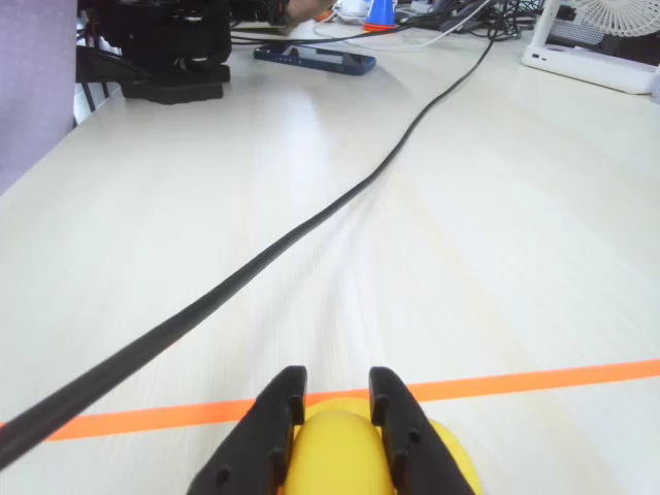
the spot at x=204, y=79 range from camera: 41.7 centimetres.
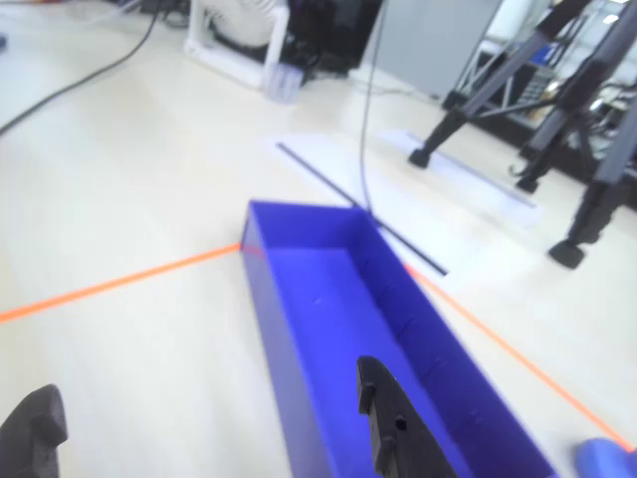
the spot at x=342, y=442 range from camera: 22.1 centimetres.
